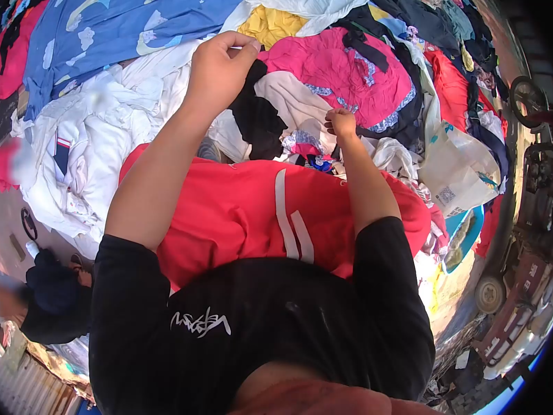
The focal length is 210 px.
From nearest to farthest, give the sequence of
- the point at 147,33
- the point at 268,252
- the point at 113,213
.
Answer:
the point at 113,213 → the point at 268,252 → the point at 147,33

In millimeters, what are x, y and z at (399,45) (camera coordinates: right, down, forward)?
(575, -694, 611)

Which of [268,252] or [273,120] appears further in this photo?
[273,120]

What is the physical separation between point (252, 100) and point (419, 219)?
623 millimetres

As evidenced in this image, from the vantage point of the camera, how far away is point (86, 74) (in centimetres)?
54.0

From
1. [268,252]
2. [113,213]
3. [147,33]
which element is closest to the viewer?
[113,213]

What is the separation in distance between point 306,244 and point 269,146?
1.388ft

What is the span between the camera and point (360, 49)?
54.3 cm

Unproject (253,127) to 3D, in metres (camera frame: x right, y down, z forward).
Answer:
(-0.077, -0.285, 0.719)

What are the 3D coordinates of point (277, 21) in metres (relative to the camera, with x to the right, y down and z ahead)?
(0.029, -0.703, 0.576)

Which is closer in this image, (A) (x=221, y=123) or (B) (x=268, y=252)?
(B) (x=268, y=252)

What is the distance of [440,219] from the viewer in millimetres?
616

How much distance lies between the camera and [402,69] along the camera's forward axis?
57.0 cm

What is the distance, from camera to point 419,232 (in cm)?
39.9

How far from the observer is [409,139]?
28.89 inches

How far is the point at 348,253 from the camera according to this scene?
0.447m

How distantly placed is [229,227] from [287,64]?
602mm

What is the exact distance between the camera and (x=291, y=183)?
623 millimetres

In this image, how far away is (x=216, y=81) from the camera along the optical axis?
0.676ft

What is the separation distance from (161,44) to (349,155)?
2.663 ft

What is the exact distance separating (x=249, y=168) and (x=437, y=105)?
0.937m

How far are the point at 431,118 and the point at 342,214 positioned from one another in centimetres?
70.7
